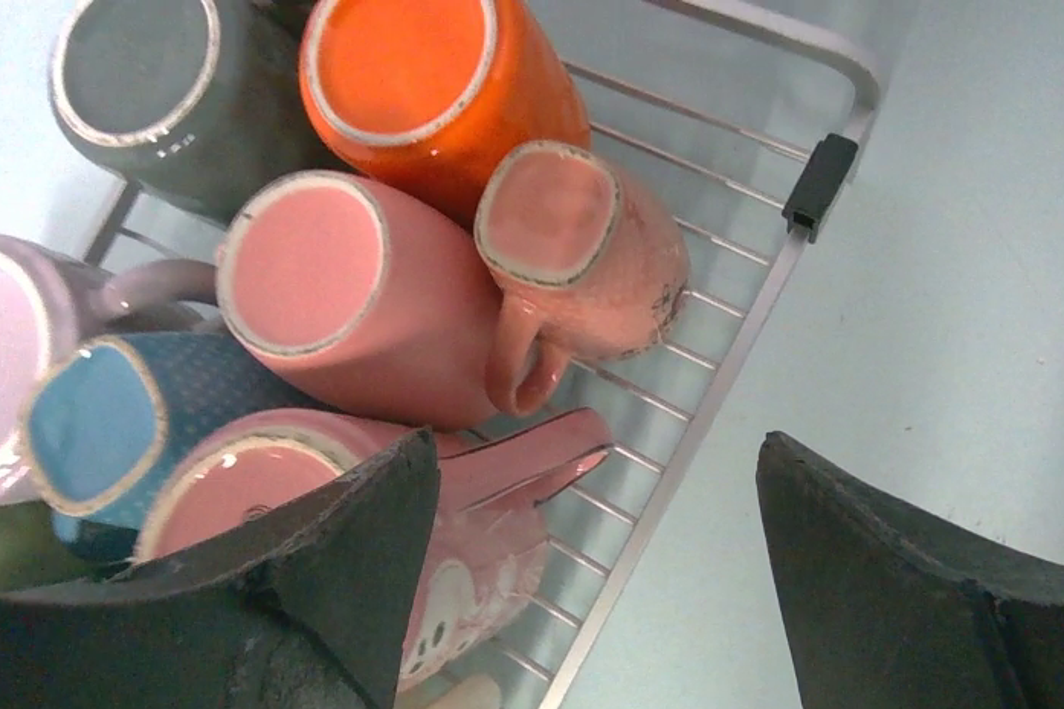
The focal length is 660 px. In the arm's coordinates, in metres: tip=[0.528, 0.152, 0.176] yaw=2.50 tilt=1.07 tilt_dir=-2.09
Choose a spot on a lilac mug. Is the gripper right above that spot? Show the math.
Lilac mug: at (37, 301)
Where the gripper would land: (676, 460)
Offset right in the image ≈ -0.211 m
Offset up in the image ≈ 0.053 m
Image right, in the arm's axes = (cos(yaw), sin(yaw)) = (cos(2.50), sin(2.50)) = (-0.801, 0.598)
Image up, in the arm's axes = (-sin(yaw), cos(yaw)) = (-0.598, -0.801)
Move = offset right × image right + offset up × image up = -0.211 × (-0.801, 0.598) + 0.053 × (-0.598, -0.801) = (0.137, -0.169) m
New position = tip + move = (0.528, 0.152) + (0.137, -0.169) = (0.665, -0.017) m
Distance to move = √(0.137² + (-0.169)²) = 0.218 m
Lined up (within 0.02 m)? 0.218 ≥ 0.02, so no
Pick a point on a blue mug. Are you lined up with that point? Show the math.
Blue mug: at (145, 390)
Where the gripper would land: (676, 460)
Offset right in the image ≈ -0.143 m
Offset up in the image ≈ 0.018 m
Image right, in the arm's axes = (cos(yaw), sin(yaw)) = (cos(2.50), sin(2.50)) = (-0.801, 0.598)
Image up, in the arm's axes = (-sin(yaw), cos(yaw)) = (-0.598, -0.801)
Move = offset right × image right + offset up × image up = -0.143 × (-0.801, 0.598) + 0.018 × (-0.598, -0.801) = (0.104, -0.100) m
New position = tip + move = (0.528, 0.152) + (0.104, -0.100) = (0.632, 0.052) m
Distance to move = √(0.104² + (-0.100)²) = 0.144 m
Lined up (within 0.02 m)? 0.144 ≥ 0.02, so no
